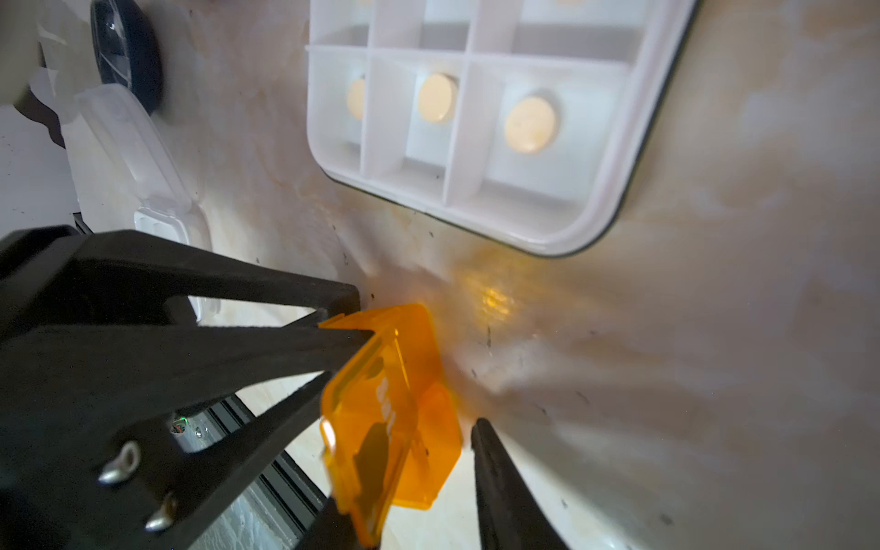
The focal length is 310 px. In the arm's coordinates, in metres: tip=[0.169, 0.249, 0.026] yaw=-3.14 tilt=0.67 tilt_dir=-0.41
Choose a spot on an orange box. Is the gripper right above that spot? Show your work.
Orange box: at (381, 429)
Where the gripper would land: (433, 444)
Offset right in the picture ≈ -0.003 m
Offset up in the picture ≈ 0.016 m
Picture right, in the arm's axes = (cos(yaw), sin(yaw)) = (cos(-3.14), sin(-3.14)) = (-1.000, -0.002)
Picture up, in the arm's axes = (-sin(yaw), cos(yaw)) = (0.002, -1.000)
Move = offset right × picture right + offset up × picture up = -0.003 × (-1.000, -0.002) + 0.016 × (0.002, -1.000) = (0.003, -0.016) m
Target = tip + move = (0.169, 0.249) + (0.003, -0.016) = (0.172, 0.233) m
Distance to move = √(0.003² + (-0.016)²) = 0.016 m
Lined up (within 0.02 m)? 0.016 < 0.02, so yes
